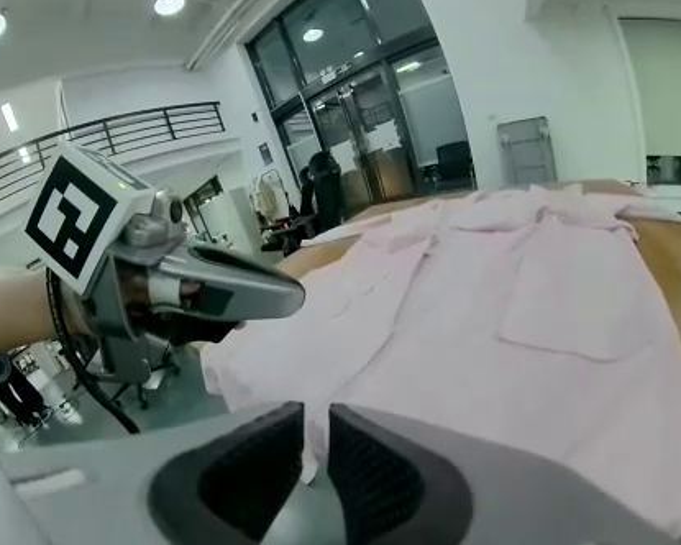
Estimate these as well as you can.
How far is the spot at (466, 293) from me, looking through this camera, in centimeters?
30.9
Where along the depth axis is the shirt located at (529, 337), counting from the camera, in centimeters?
20.7
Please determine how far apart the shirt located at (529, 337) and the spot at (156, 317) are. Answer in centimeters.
32.1
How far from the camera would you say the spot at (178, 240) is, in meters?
0.168
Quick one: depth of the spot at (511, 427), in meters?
0.142
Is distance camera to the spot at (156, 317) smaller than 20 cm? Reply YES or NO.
YES.
